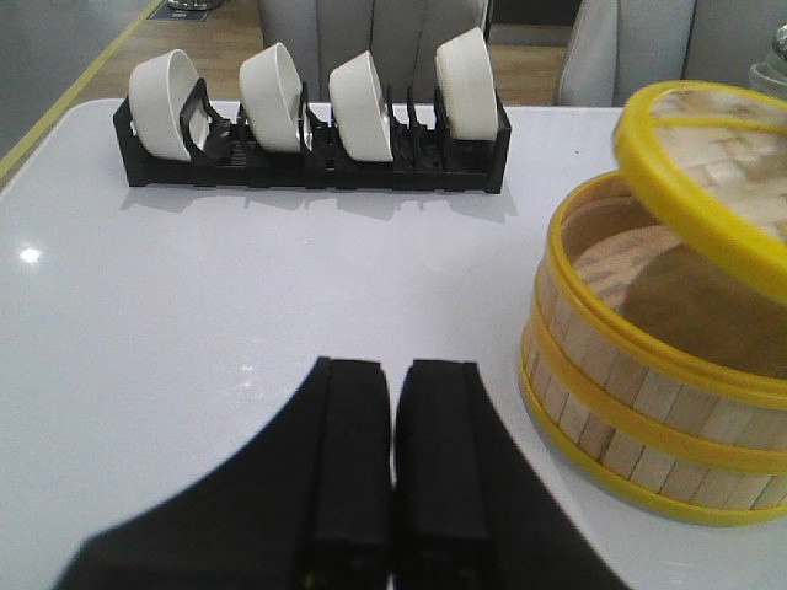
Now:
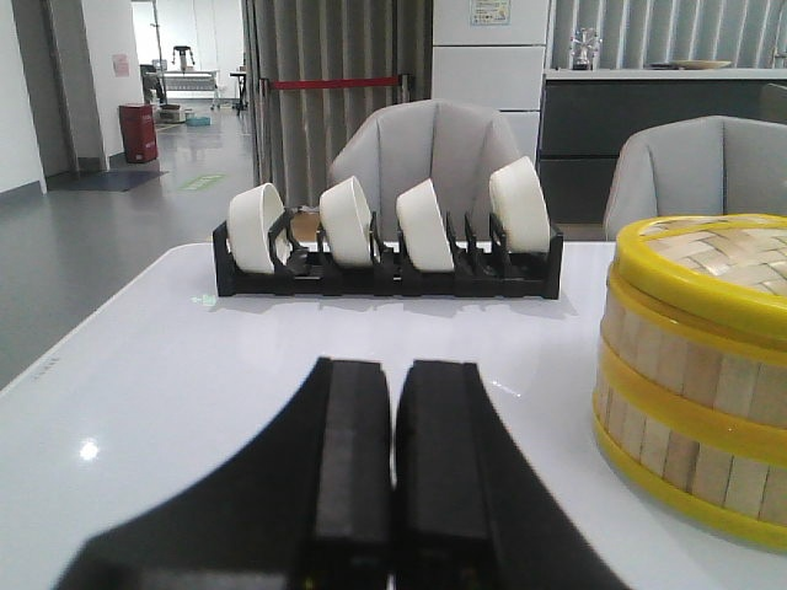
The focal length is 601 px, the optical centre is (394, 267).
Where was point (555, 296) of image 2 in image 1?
[497, 190]
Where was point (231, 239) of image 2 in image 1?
[136, 121]
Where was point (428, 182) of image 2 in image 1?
[365, 56]
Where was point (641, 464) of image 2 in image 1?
[558, 426]
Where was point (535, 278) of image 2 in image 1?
[479, 171]
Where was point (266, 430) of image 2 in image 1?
on the gripper
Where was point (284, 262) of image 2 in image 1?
[202, 145]
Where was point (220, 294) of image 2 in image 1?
[131, 184]
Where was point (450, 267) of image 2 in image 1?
[388, 158]
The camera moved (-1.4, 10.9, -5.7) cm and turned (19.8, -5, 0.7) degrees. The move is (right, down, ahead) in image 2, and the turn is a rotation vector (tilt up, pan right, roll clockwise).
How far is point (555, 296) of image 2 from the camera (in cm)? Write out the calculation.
In image 1: (497, 190)
Lens distortion: small
Corrected for the turn = (497, 190) rotated by (-19.8, 5, -0.7) degrees = (555, 399)
Shift in y = 399 - 296 = 103 px
Pixels from centre = 399 - 267 = 132 px
Depth = (focal length × move down - pixels from centre × move ahead) / shift = (601 × 10.9 - 132 × (-5.7)) / 103 = (6550.9 - (-752.4)) / 103 = 7303.3 / 103 = 70.9 cm
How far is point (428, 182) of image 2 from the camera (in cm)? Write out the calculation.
In image 1: (365, 56)
Lens distortion: small
Corrected for the turn = (365, 56) rotated by (-19.8, 5, -0.7) degrees = (417, 272)
Shift in y = 272 - 182 = 90 px
Pixels from centre = 272 - 267 = 5 px
Depth = (focal length × move down - pixels from centre × move ahead) / shift = (601 × 10.9 - 5 × (-5.7)) / 90 = (6550.9 - (-28.5)) / 90 = 6579.4 / 90 = 73.1 cm
